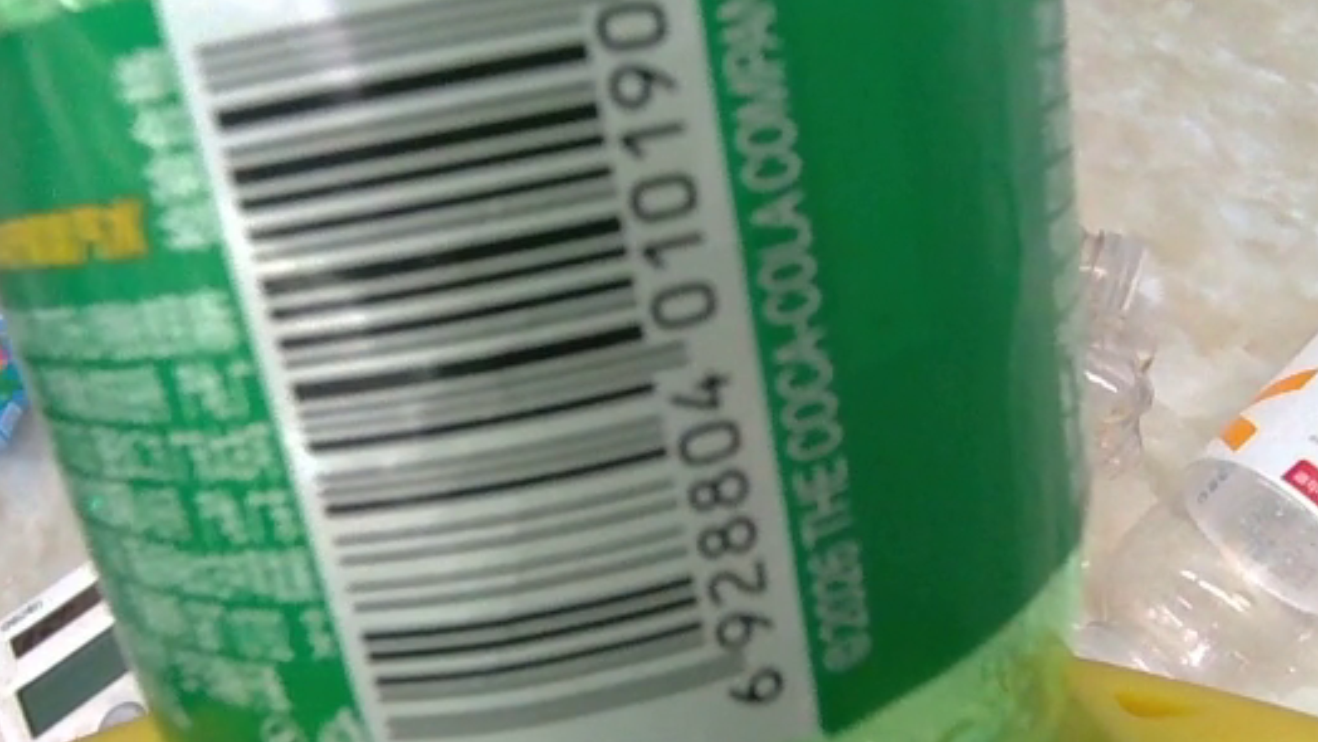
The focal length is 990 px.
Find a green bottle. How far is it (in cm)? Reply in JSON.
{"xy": [509, 144], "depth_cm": 4.5}
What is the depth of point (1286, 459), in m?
0.312
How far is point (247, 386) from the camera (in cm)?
4.7
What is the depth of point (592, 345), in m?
0.047
